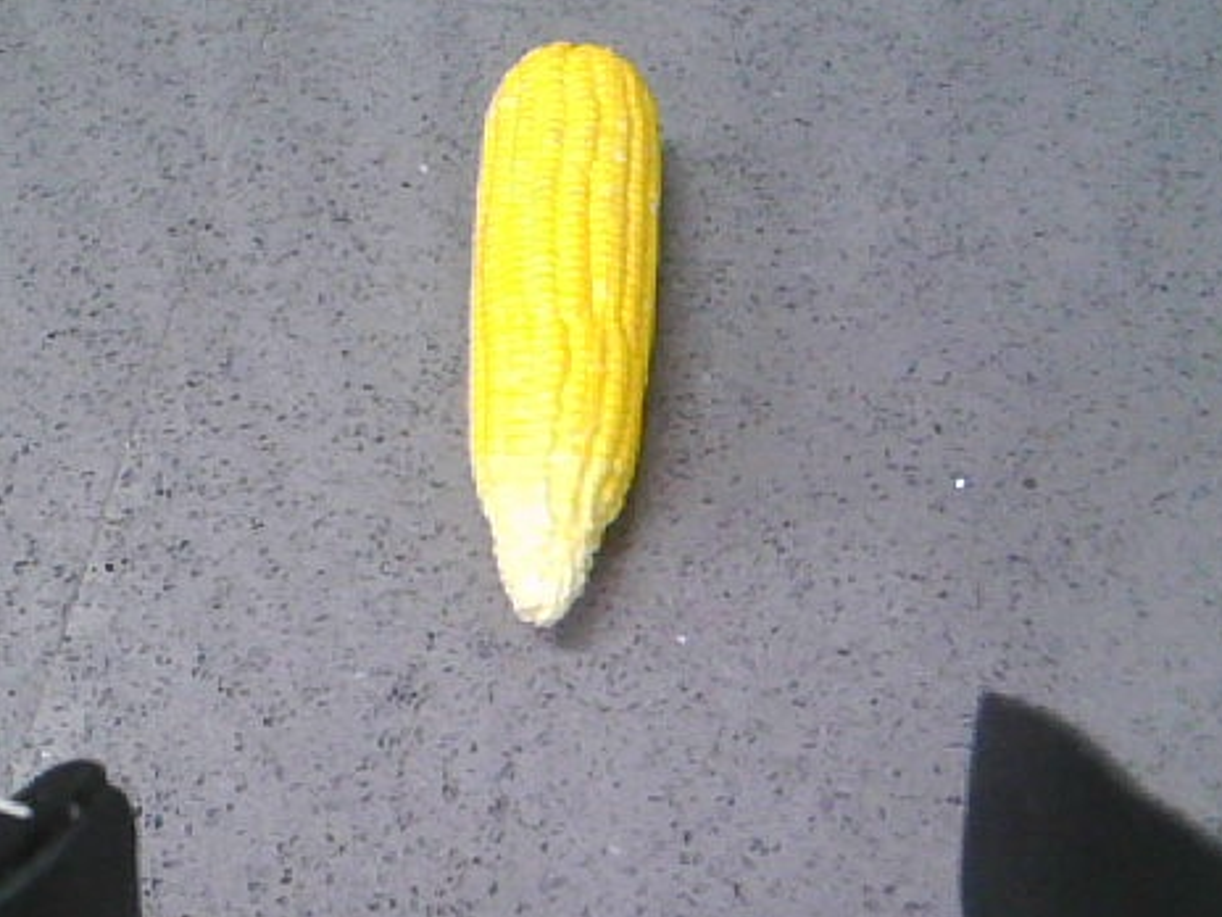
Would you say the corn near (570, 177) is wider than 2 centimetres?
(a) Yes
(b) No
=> (a)
